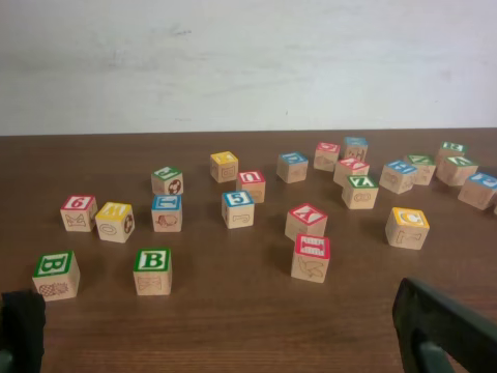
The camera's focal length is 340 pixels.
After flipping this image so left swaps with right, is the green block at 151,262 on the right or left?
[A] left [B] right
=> [B] right
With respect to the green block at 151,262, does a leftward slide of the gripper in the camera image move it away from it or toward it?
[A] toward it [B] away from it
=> [A] toward it
